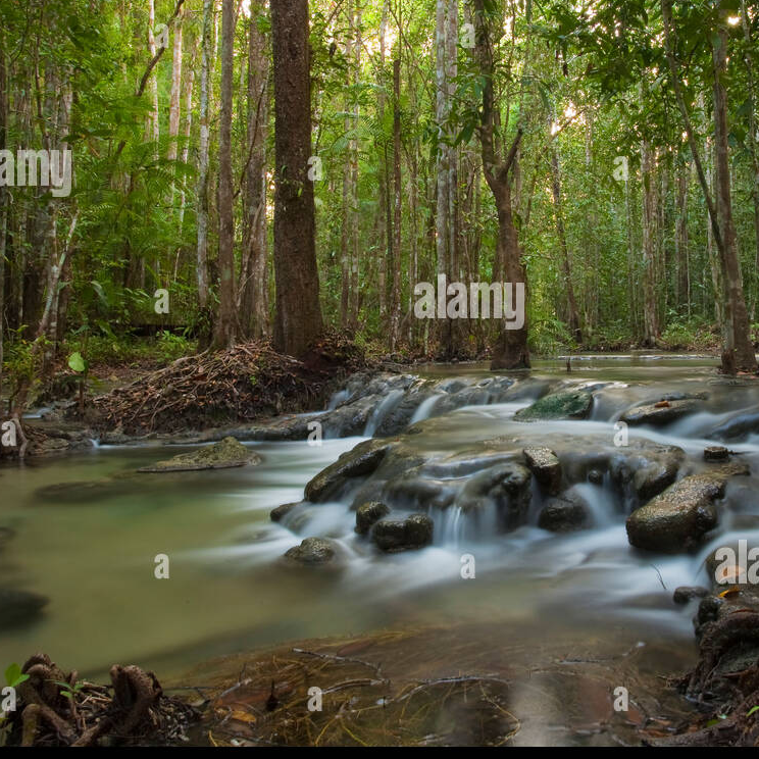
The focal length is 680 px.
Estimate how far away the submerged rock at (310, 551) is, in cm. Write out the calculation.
Edge pixels: (284, 553), (337, 553)
True size ≈ 37.0 cm
Apparent size = 337 - 284 = 53 px
Distance = focal length · true size / apparent size = 680 · 37.0 / 53 = 474.7 cm
